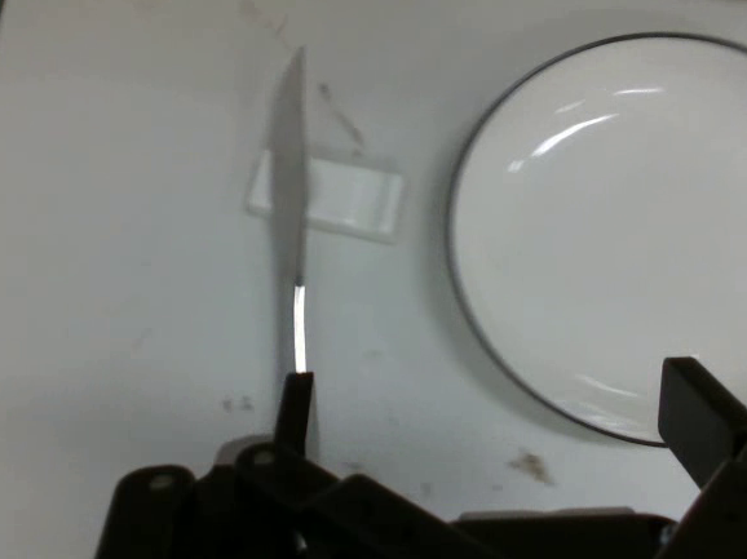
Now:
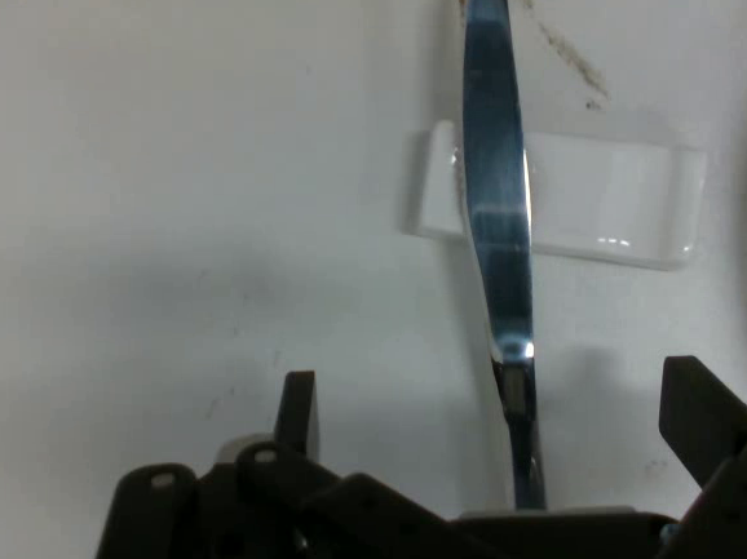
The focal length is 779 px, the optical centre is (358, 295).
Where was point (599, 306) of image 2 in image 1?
[347, 262]
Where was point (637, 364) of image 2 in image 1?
[365, 296]
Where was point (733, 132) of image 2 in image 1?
[431, 173]
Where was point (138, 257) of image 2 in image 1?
[91, 215]
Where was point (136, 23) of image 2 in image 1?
[113, 87]
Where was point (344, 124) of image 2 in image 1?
[220, 151]
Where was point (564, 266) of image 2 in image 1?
[331, 239]
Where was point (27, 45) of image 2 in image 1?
[49, 93]
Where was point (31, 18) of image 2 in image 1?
[54, 79]
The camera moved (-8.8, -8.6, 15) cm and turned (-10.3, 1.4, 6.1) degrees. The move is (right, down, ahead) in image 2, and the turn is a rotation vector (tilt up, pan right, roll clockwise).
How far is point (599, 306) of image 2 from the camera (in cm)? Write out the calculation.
Match in image 1: (347, 262)
Lens distortion: small
Without the rotation = (347, 262) rotated by (10.3, -1.4, -6.1) degrees = (316, 122)
Shift in x = 316 - 599 = -283 px
Pixels from centre = 316 - 358 = -42 px
Depth = (focal length * move right - pixels from centre * move ahead) / shift = (779 * (-8.8) - (-42) * 15) / (-283) = (-6855.2 - (-630)) / (-283) = -6225.2 / (-283) = 22.0 cm
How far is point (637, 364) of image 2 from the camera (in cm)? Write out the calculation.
Match in image 1: (365, 296)
Lens distortion: small
Without the rotation = (365, 296) rotated by (10.3, -1.4, -6.1) degrees = (338, 155)
Shift in x = 338 - 637 = -299 px
Pixels from centre = 338 - 358 = -20 px
Depth = (focal length * move right - pixels from centre * move ahead) / shift = (779 * (-8.8) - (-20) * 15) / (-299) = (-6855.2 - (-300)) / (-299) = -6555.2 / (-299) = 21.9 cm
